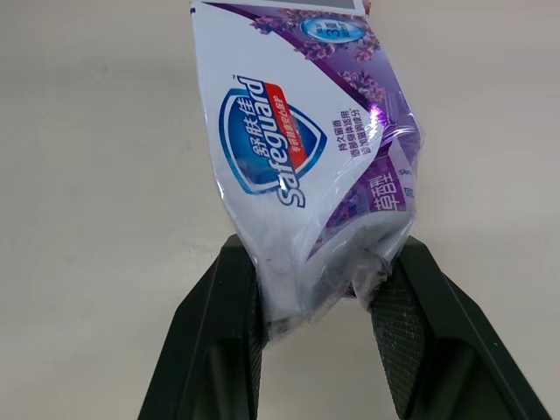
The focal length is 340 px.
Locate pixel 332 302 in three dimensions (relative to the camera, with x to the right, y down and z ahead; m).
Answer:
(0.011, 0.020, 0.074)

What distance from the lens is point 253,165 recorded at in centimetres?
8.0

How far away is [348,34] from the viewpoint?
0.346 feet

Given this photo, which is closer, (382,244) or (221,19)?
(382,244)

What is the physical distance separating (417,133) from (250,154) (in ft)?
0.141

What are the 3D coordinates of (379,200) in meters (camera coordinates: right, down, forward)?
(0.021, -0.002, 0.075)

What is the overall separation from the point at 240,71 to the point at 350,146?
0.037m

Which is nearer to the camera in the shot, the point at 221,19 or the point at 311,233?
the point at 311,233

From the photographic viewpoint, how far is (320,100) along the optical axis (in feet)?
0.305

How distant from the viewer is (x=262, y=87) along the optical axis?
92 millimetres

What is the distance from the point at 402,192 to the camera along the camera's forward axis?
0.246ft

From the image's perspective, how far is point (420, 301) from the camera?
0.208ft

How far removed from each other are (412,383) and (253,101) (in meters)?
0.074

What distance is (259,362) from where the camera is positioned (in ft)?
0.226

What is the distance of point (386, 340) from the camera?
0.075 meters

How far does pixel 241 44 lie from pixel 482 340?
0.309 ft

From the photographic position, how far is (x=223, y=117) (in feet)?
0.282

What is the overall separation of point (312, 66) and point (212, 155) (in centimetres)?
4.1

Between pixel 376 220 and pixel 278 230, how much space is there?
0.84 inches

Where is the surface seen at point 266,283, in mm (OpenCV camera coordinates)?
(-3, 15, 71)
